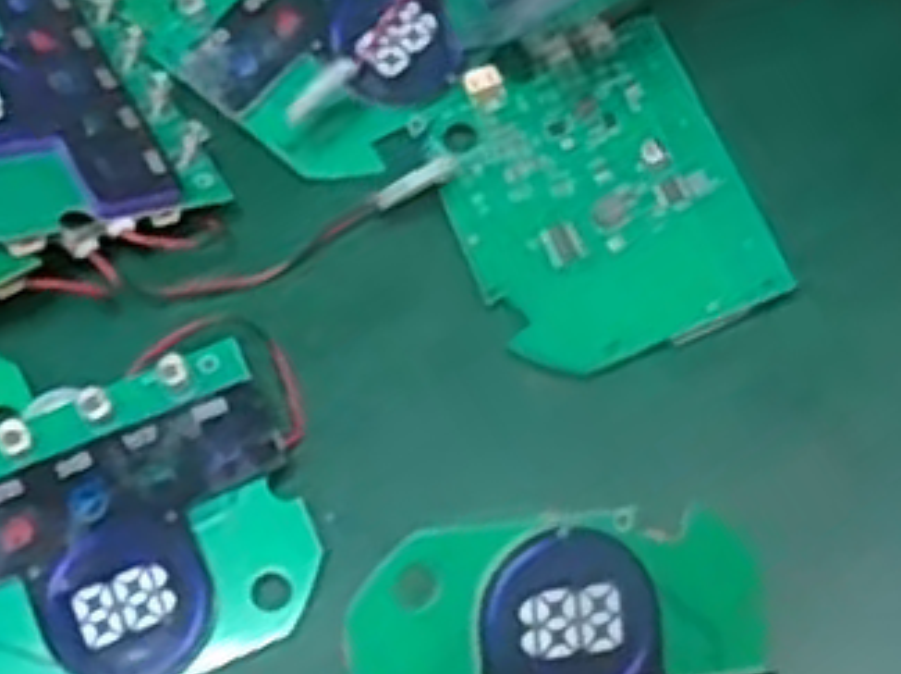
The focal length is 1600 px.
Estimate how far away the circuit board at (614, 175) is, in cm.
38.1
